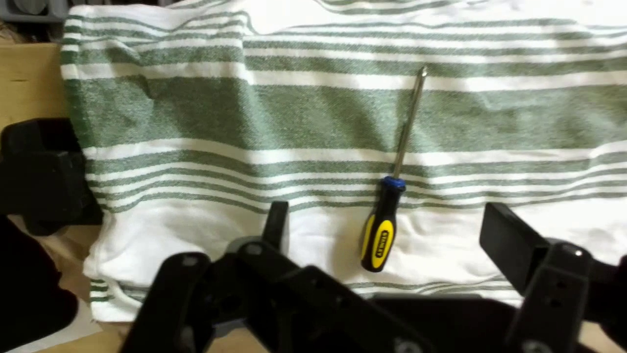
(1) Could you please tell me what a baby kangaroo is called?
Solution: A baby kangaroo is called a joey.
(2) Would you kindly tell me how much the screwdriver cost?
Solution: I'm sorry, but I can't tell the screwdriver's price from the photo.
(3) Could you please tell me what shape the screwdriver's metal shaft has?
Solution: The shaft is long, thin and straight, like a slender rod.
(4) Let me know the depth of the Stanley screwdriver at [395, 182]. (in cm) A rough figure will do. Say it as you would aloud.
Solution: thirty-three centimetres
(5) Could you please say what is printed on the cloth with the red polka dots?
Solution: The cloth actually has green and white stripes rather than red polka dots.
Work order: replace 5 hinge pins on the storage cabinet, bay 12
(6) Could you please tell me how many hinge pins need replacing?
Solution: 5 hinge pins
